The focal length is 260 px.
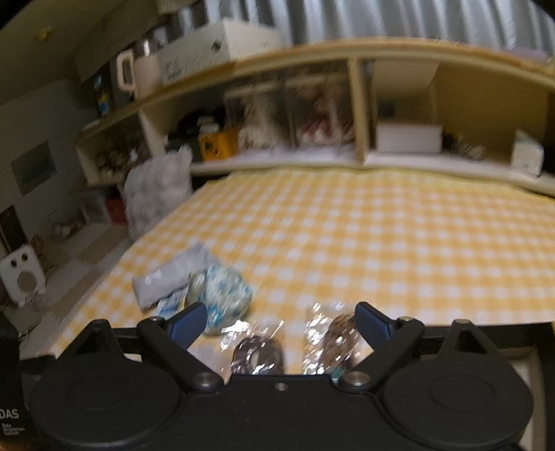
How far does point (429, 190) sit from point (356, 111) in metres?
0.23

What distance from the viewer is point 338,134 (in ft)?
1.96

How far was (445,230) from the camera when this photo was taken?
371 mm

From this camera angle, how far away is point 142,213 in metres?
0.73

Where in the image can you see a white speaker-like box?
(22, 278)

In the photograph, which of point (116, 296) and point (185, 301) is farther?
point (116, 296)

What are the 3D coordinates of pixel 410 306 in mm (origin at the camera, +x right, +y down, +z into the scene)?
(159, 82, 287)

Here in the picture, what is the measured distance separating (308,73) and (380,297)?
0.53 meters

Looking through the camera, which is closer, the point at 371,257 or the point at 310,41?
the point at 371,257

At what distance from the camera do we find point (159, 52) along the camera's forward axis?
531 millimetres

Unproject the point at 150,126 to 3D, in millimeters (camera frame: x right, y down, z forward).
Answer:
(-467, -401, 755)

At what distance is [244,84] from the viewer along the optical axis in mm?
630

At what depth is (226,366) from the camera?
27.1 cm

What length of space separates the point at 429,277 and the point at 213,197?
49.0 cm

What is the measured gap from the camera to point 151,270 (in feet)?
1.34

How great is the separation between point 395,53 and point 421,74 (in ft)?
0.47

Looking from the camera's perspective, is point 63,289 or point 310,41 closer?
point 310,41

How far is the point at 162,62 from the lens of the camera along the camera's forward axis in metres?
0.55
